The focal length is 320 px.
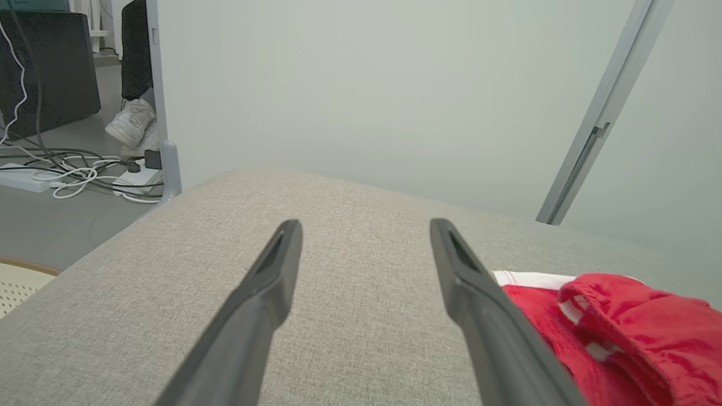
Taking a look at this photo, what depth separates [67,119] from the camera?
1495 mm

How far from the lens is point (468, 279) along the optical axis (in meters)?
0.077

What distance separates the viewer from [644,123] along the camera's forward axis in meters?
0.658

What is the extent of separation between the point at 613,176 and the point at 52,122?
207.6cm

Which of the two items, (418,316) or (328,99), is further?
(328,99)

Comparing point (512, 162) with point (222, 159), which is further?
point (222, 159)

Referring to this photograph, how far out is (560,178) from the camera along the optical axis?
0.739 metres

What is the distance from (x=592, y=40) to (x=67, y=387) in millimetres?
876

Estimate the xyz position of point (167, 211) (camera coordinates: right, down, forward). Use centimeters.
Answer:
(-22.4, 0.9, 38.1)

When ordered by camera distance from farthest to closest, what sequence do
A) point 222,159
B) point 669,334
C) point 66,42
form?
1. point 66,42
2. point 222,159
3. point 669,334

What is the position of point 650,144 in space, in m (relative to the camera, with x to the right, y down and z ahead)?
(0.642, -0.130, 0.673)

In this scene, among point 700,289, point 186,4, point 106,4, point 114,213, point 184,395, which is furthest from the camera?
point 106,4

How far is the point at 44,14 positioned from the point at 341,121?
4.383 ft

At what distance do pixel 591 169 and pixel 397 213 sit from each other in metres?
0.579

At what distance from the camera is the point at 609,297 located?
0.231 metres

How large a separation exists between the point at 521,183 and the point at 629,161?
23.9cm

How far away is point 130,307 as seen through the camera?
0.243 m

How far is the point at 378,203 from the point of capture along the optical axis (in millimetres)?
449

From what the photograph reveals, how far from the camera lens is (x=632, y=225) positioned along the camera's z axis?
0.756m

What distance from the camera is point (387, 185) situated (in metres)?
0.814

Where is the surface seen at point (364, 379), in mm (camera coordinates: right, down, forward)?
(3, 116, 211)

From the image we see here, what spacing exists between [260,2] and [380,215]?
1.872ft

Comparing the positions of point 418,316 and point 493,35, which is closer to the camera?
point 418,316
